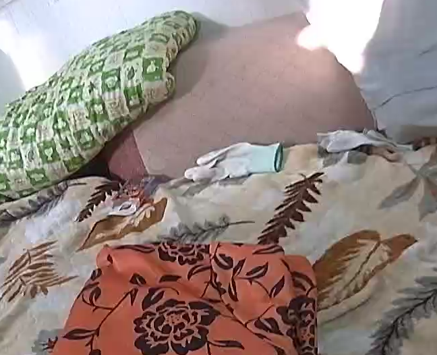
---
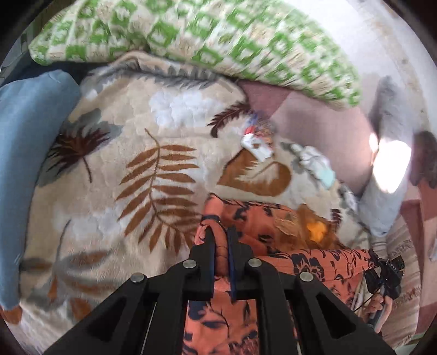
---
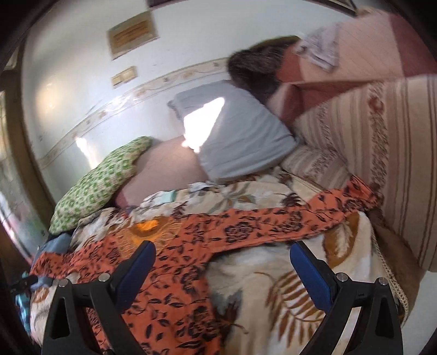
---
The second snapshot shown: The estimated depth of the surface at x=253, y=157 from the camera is 29.9 cm.
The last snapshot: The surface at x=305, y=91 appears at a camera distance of 51.9 cm.
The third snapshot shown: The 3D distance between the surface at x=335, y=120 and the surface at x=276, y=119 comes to 28.2 cm.
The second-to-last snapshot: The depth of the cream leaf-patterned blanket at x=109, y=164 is 17.8 cm.
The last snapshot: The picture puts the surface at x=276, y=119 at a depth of 59.5 cm.
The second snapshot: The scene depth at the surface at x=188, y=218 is 20.7 cm.
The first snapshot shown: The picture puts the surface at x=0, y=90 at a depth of 111.2 cm.
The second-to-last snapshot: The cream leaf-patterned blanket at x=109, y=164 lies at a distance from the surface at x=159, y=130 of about 8.6 cm.
